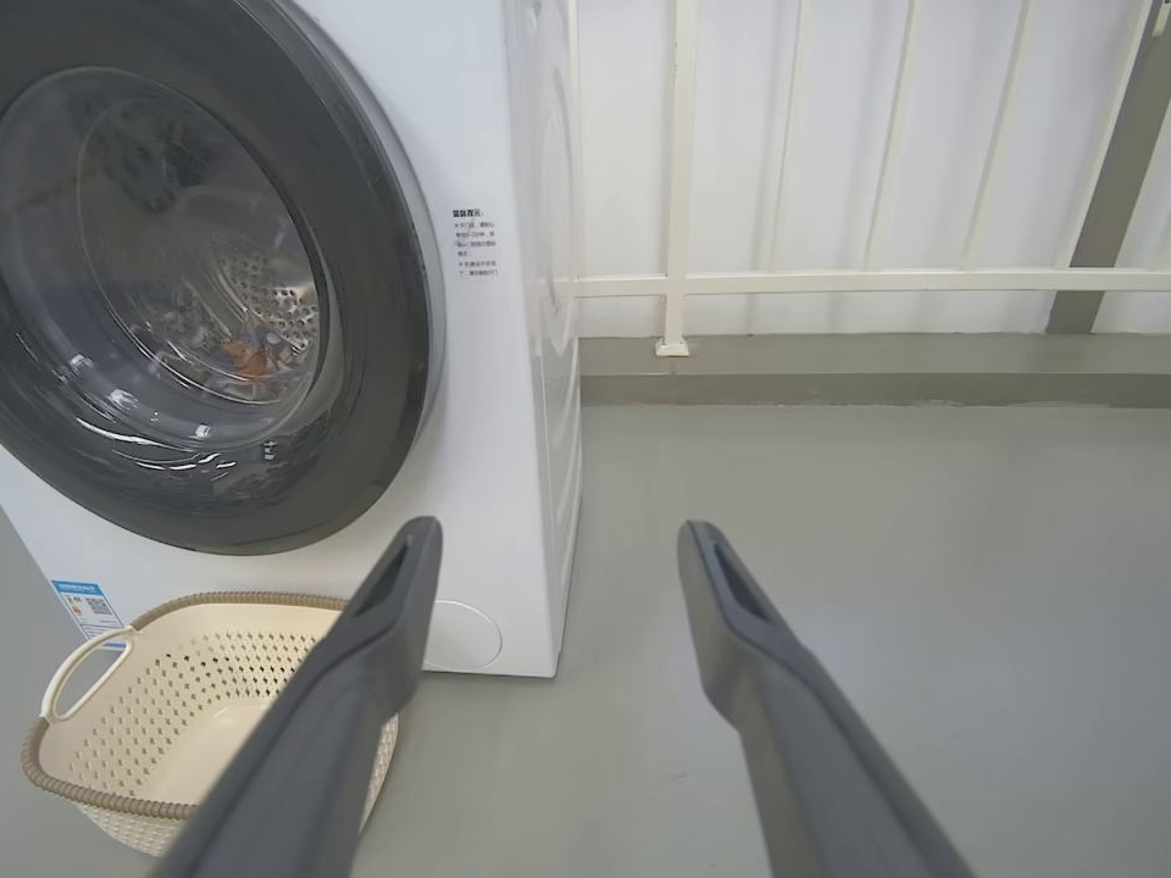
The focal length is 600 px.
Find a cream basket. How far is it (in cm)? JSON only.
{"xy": [128, 779], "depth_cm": 55.5}
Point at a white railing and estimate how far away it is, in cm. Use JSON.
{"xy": [920, 281], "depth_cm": 119.5}
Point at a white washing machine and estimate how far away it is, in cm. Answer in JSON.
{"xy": [494, 404], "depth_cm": 48.5}
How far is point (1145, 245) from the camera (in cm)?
110.8
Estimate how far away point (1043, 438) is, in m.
1.06
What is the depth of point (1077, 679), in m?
0.61
